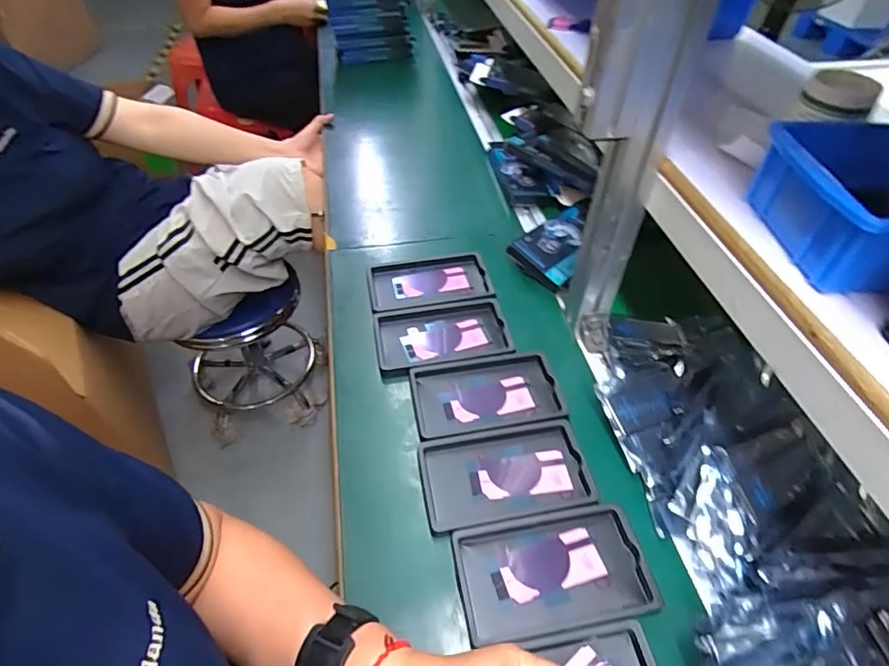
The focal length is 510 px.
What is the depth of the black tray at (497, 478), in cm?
50.0
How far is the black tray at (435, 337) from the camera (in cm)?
62.3
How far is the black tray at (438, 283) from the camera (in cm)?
68.7
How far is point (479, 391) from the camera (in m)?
0.557
